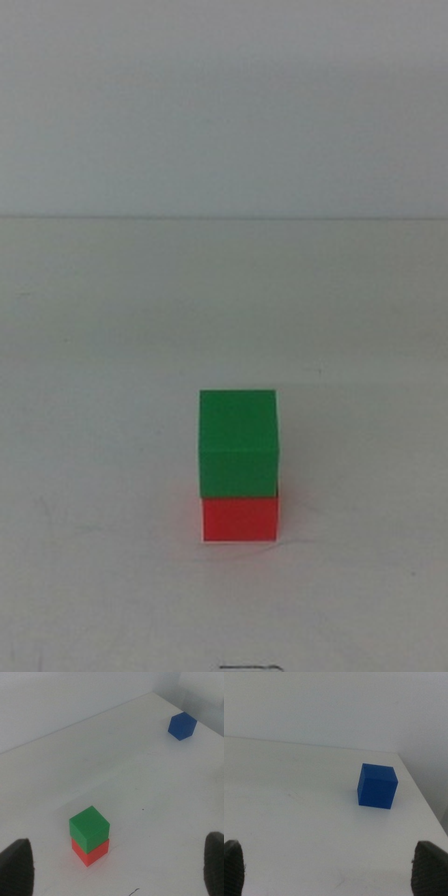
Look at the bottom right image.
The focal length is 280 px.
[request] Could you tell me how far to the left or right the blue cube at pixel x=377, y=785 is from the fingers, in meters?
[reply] 0.088 right
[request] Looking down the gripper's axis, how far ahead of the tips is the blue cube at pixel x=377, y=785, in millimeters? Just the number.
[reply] 304
